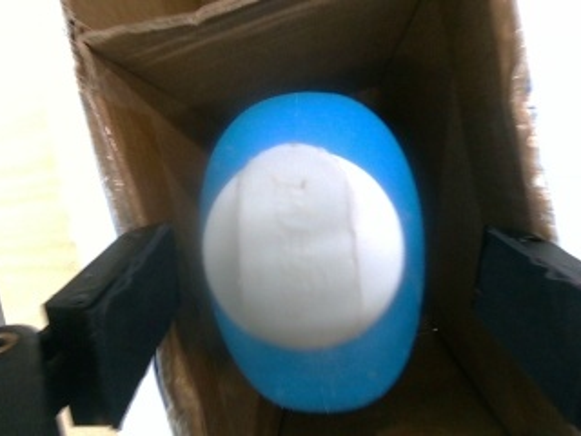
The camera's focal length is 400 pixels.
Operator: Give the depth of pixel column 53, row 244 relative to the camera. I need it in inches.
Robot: Around 11.5 in
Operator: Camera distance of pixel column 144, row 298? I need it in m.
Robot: Around 0.076 m
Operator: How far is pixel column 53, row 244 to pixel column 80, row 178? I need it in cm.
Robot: Around 5.7 cm
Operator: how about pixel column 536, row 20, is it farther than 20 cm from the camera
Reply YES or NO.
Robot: YES
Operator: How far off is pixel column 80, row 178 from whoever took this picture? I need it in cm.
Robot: Around 27.9 cm
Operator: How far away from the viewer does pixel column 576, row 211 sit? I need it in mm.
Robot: Around 240 mm
